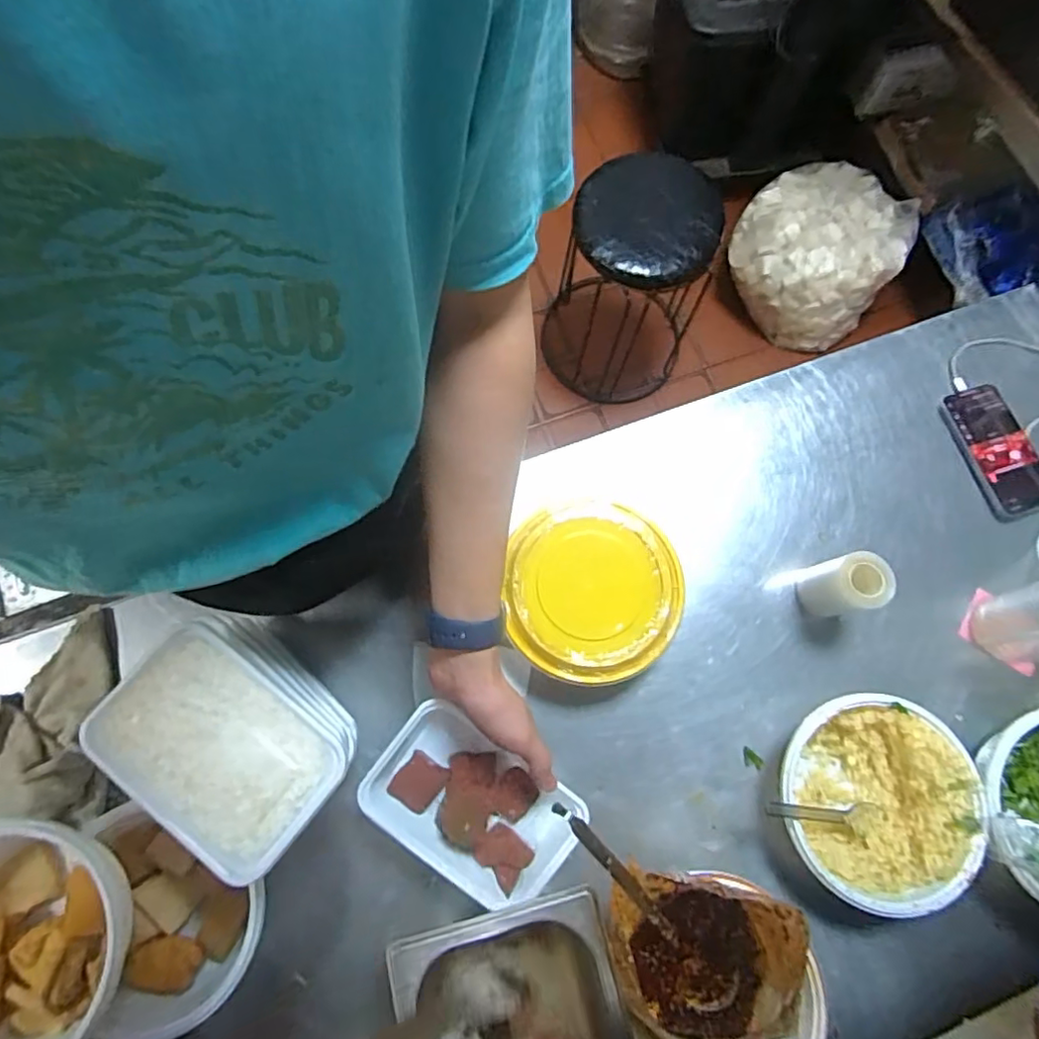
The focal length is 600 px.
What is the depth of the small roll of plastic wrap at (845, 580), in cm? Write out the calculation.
Edges: (796, 594), (895, 575)
Actual span ~ 9.7 cm
Span in pixels = sqrt((895 - 796)**2 + (594 - 575)**2) = 101 px
Distance = focal length * actual span / span in pixels = 600 * 9.7 / 101 = 57.6 cm
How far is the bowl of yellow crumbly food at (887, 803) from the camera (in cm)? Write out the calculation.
Edges: (882, 694), (884, 918)
Actual span ~ 20.2 cm
Span in pixels = sqrt((884 - 882)**2 + (918 - 694)**2) = 224 px
Distance = focal length * actual span / span in pixels = 600 * 20.2 / 224 = 54.1 cm
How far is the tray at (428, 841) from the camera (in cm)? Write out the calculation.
Edges: (386, 747), (557, 871)
Actual span ~ 17.3 cm
Span in pixels = sqrt((557 - 386)**2 + (871 - 747)**2) = 211 px
Distance = focal length * actual span / span in pixels = 600 * 17.3 / 211 = 49.2 cm
